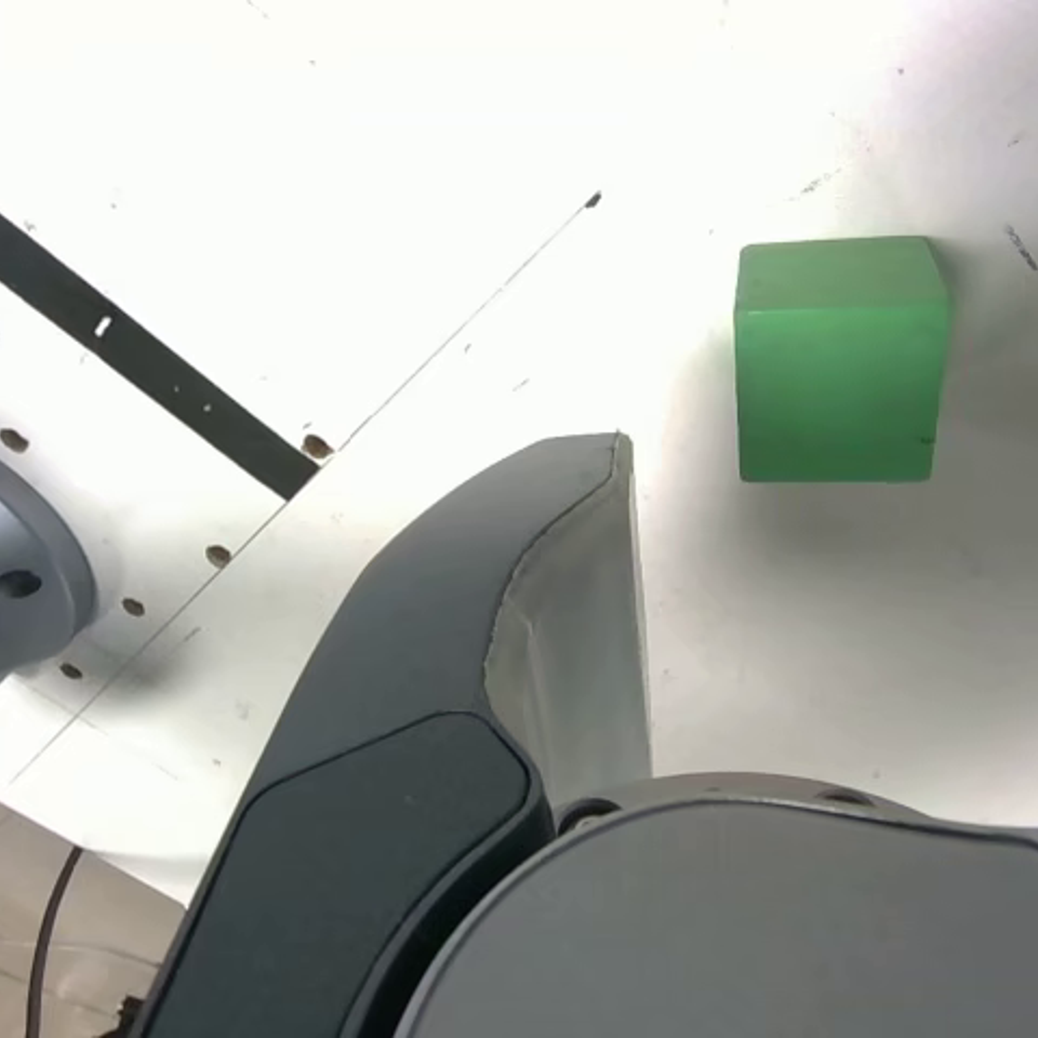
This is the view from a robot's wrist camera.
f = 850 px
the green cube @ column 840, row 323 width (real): 40 millimetres
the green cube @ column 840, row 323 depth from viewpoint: 161 millimetres
